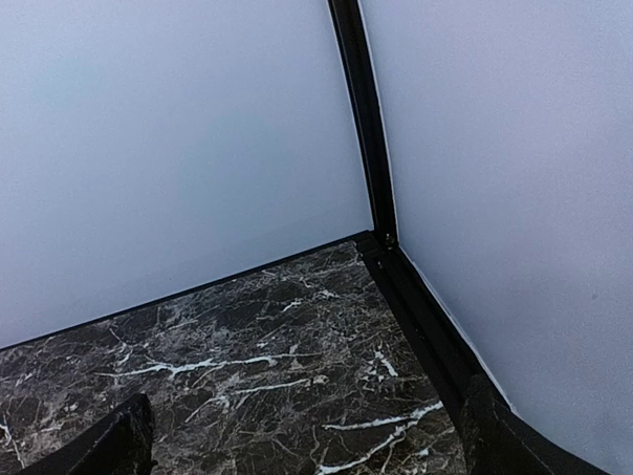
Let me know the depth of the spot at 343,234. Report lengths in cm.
58.1

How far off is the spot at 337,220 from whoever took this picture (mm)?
566

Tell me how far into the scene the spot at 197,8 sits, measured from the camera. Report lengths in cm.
36.2

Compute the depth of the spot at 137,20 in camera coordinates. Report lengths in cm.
34.8

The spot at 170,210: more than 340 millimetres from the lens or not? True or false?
true

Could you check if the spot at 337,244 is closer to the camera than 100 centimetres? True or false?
true

